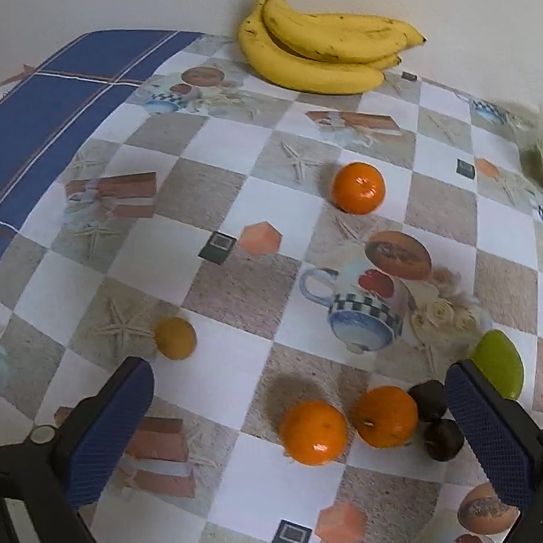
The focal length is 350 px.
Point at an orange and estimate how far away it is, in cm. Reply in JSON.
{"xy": [313, 428], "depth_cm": 16.6}
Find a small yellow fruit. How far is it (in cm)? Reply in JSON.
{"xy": [176, 340], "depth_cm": 19.7}
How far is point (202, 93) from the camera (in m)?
0.346
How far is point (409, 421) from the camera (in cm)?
17.1
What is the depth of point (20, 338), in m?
0.200
